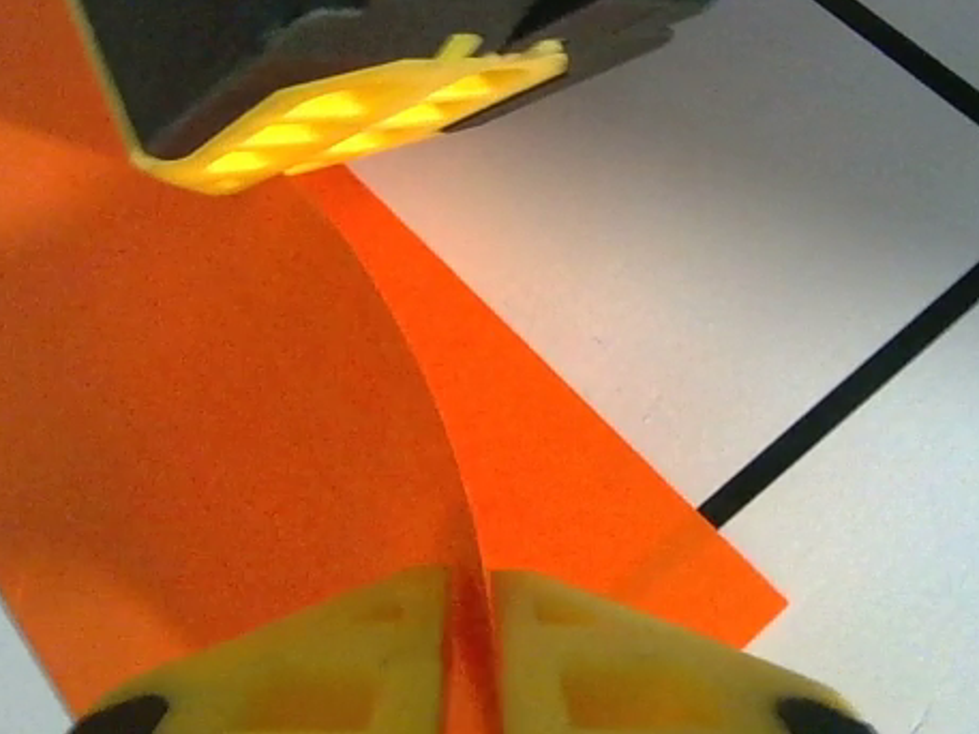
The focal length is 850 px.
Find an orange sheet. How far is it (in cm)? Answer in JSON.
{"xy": [191, 416], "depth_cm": 14.4}
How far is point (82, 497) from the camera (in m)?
0.148
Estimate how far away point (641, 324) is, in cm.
12.7
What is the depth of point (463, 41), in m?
0.078
